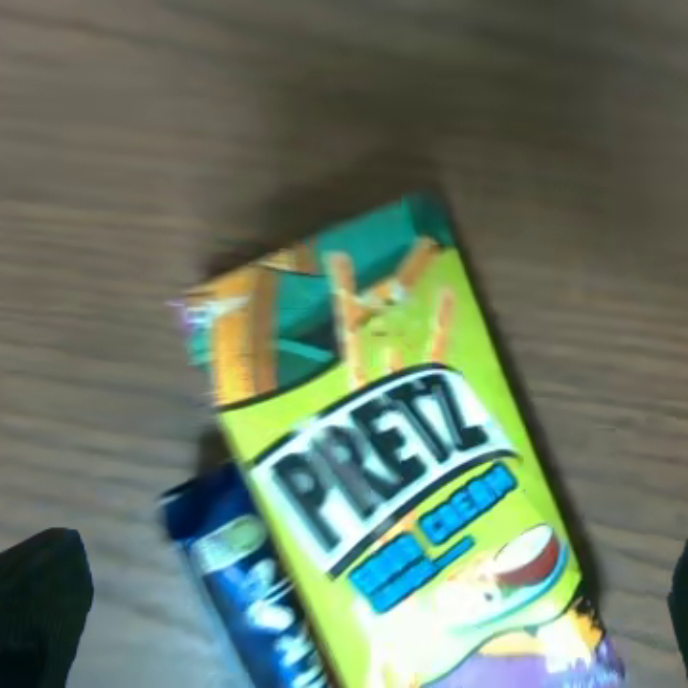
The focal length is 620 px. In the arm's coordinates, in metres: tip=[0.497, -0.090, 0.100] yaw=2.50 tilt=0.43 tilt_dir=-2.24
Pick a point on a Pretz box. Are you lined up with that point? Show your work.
Pretz box: pixel (390, 480)
Where the gripper would land: (369, 461)
Offset right in the image: about 0.006 m
Offset up in the image: about -0.005 m
Image right, in the arm's axes = (cos(yaw), sin(yaw)) = (cos(2.50), sin(2.50)) = (-0.801, 0.598)
Image up, in the arm's axes = (-sin(yaw), cos(yaw)) = (-0.598, -0.801)
Move = offset right * image right + offset up * image up = 0.006 * (-0.801, 0.598) + (-0.005) * (-0.598, -0.801) = (-0.002, 0.008) m
Goal = tip + move = (0.497, -0.090) + (-0.002, 0.008) = (0.495, -0.082) m
Length of the move = sqrt((-0.002)^2 + 0.008^2) = 0.008 m
Lined up (within 0.02 m)? 0.008 < 0.02, so yes
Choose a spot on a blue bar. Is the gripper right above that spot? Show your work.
Blue bar: pixel (239, 597)
Where the gripper would land: (369, 461)
Offset right in the image: about -0.037 m
Offset up in the image: about -0.041 m
Image right, in the arm's axes = (cos(yaw), sin(yaw)) = (cos(2.50), sin(2.50)) = (-0.801, 0.598)
Image up, in the arm's axes = (-sin(yaw), cos(yaw)) = (-0.598, -0.801)
Move = offset right * image right + offset up * image up = -0.037 * (-0.801, 0.598) + (-0.041) * (-0.598, -0.801) = (0.054, 0.011) m
Goal = tip + move = (0.497, -0.090) + (0.054, 0.011) = (0.551, -0.079) m
Length of the move = sqrt(0.054^2 + 0.011^2) = 0.055 m
Lined up (within 0.02 m)? 0.055 >= 0.02, so no
